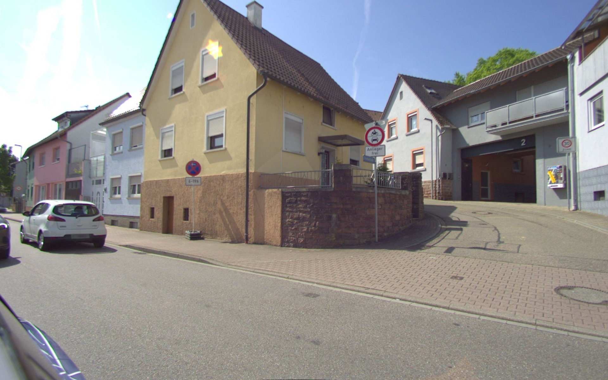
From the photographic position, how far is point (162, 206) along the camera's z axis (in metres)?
14.2

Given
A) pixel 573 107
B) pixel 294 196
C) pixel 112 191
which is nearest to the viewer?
pixel 294 196

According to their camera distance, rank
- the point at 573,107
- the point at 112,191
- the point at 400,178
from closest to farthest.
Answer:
the point at 400,178 < the point at 573,107 < the point at 112,191

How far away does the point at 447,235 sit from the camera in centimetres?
950

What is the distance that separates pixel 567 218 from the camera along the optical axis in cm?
1156

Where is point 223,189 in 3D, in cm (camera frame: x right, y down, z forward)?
(-277, 3, 1150)

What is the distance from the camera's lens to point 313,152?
43.2 ft

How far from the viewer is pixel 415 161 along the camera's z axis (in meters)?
22.9

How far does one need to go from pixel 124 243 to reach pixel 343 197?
793cm

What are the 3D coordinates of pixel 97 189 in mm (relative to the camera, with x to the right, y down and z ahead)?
(-13092, 22, 20477)

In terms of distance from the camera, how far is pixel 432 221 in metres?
11.7

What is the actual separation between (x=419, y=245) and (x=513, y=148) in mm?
12755

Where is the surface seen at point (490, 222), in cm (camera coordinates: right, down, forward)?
(670, 113, 1108)

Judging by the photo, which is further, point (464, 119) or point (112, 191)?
point (464, 119)

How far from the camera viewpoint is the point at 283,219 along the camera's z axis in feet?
31.4

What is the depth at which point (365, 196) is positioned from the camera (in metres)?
8.85

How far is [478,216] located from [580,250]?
18.3 feet

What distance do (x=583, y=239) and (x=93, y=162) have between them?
24387mm

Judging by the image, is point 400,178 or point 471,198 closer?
point 400,178

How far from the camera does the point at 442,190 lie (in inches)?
799

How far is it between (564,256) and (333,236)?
16.7 ft

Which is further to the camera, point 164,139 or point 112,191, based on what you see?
point 112,191

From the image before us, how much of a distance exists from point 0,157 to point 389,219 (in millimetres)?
52475
